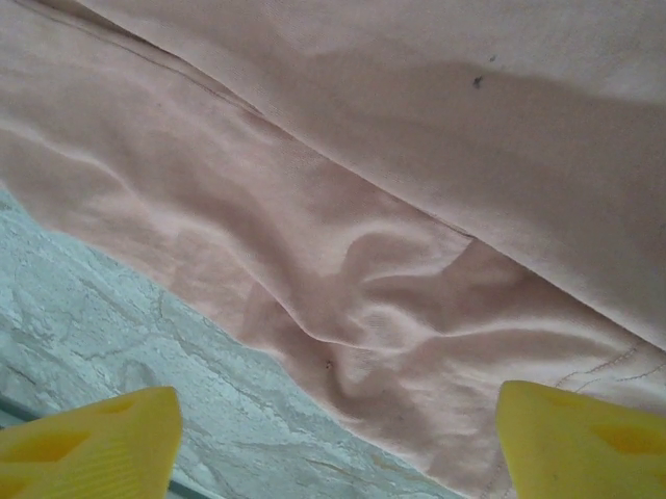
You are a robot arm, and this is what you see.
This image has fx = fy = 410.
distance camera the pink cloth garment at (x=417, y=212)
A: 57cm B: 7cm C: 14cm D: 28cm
C

